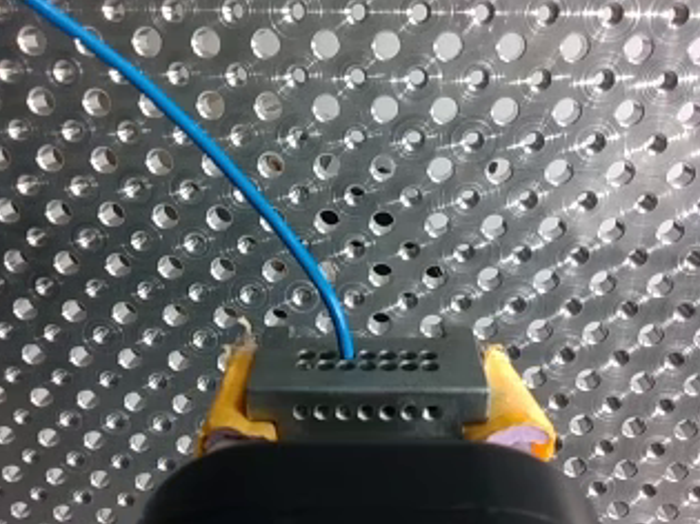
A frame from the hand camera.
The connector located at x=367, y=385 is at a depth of 11 centimeters.
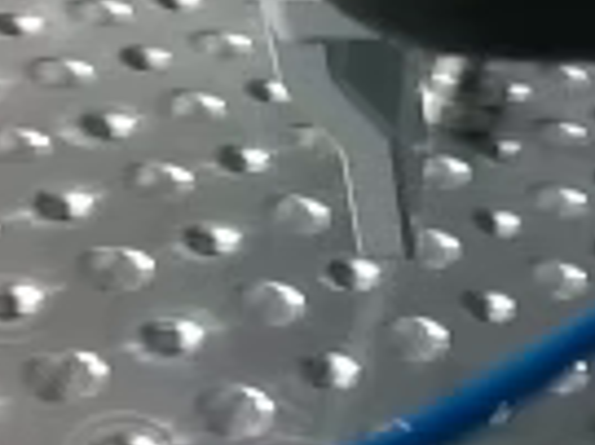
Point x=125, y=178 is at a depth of 20 centimeters.
